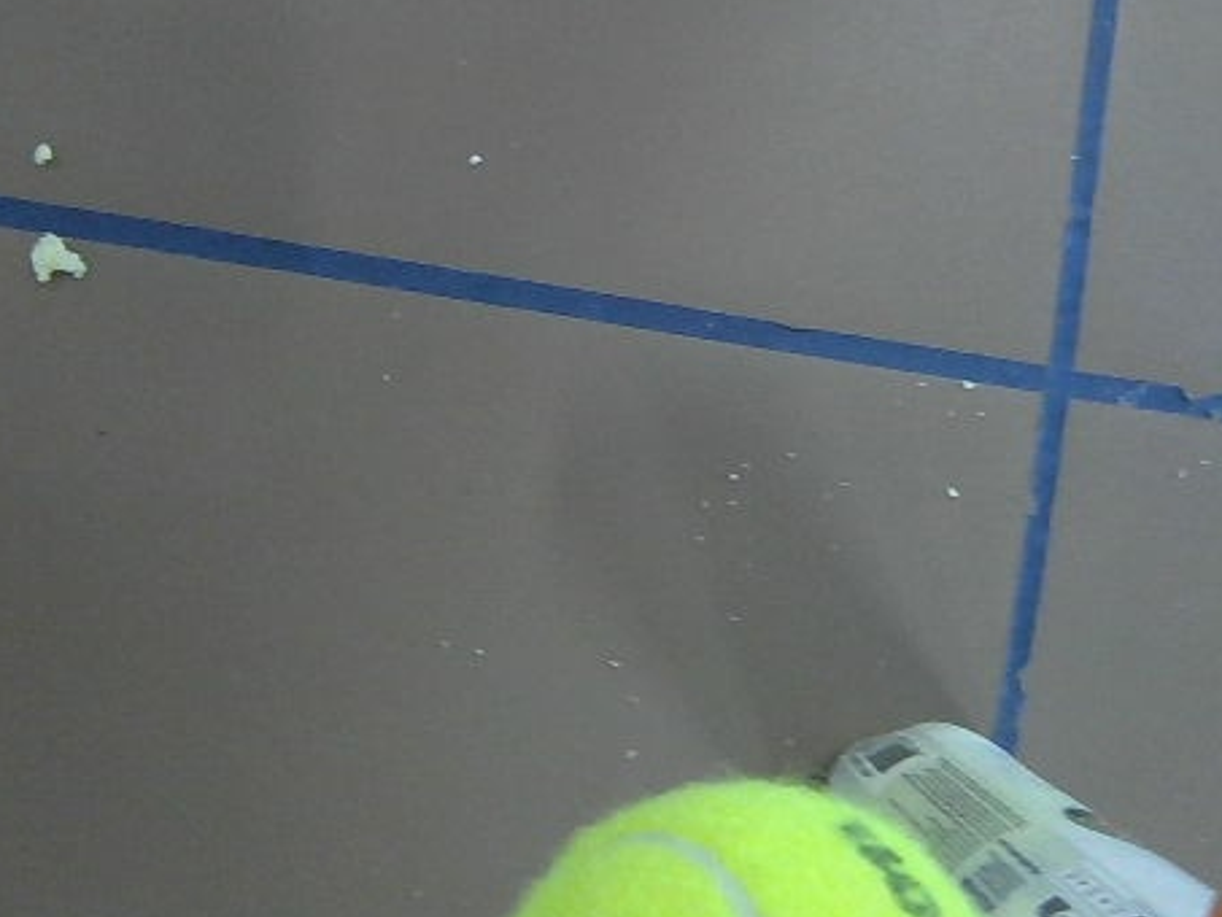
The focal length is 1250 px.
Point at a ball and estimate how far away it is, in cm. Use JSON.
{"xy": [724, 894], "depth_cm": 15.3}
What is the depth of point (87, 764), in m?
0.397
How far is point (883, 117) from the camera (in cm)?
43.5
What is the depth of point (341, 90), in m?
0.412
